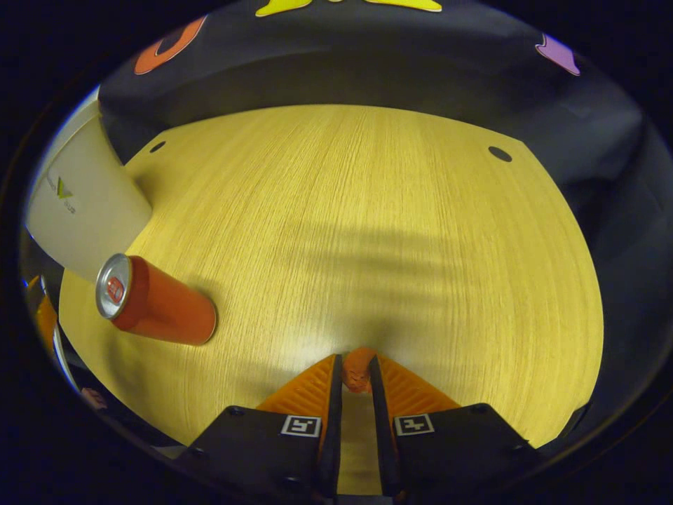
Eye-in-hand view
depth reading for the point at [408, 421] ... 6 centimeters
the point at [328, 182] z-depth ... 27 centimeters
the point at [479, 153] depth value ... 31 centimeters
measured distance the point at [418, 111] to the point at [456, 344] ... 51 centimeters
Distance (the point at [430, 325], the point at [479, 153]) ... 35 centimeters
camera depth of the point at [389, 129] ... 33 centimeters
